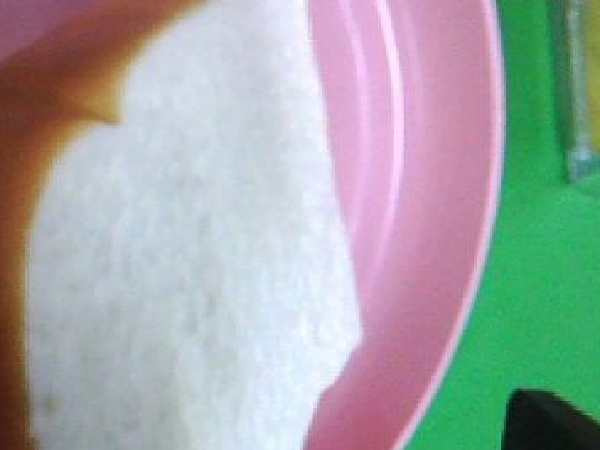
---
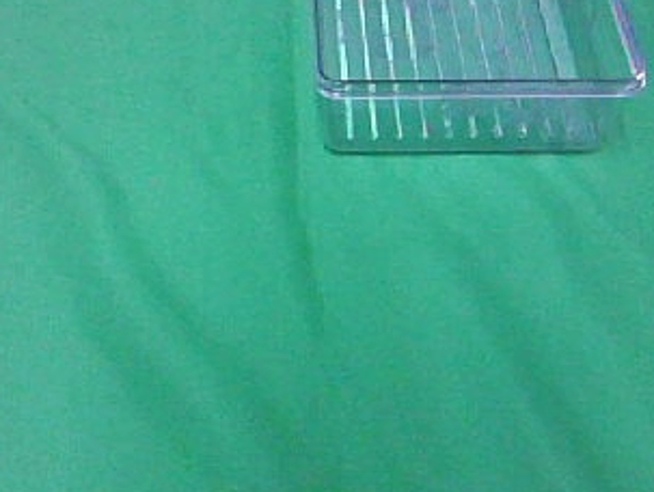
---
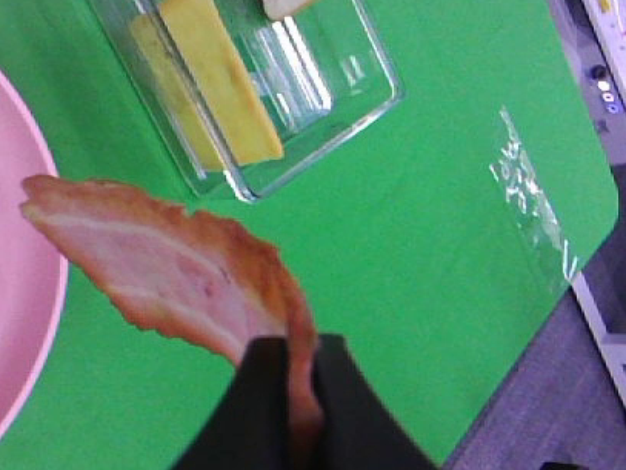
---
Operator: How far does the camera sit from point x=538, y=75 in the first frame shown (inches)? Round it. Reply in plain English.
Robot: I'd say 11 inches.
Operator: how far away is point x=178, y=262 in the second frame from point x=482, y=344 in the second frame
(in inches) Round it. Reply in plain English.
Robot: Estimated: 5 inches.
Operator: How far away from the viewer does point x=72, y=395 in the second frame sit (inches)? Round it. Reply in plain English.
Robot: Its depth is about 15 inches.
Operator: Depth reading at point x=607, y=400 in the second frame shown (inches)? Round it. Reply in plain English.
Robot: Its depth is about 16 inches.
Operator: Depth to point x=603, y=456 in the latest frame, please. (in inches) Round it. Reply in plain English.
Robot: I'd say 76 inches.
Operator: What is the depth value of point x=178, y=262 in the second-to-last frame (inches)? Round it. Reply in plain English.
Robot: Looks like 17 inches.
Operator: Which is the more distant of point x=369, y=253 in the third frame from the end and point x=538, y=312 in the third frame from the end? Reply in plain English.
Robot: Probably point x=538, y=312 in the third frame from the end.
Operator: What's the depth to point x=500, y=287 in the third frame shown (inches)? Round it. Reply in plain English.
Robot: About 22 inches.
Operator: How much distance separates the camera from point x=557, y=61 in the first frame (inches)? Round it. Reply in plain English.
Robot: I'd estimate 11 inches.
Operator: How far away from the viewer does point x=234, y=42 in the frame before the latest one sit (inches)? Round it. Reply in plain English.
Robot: Close to 19 inches.
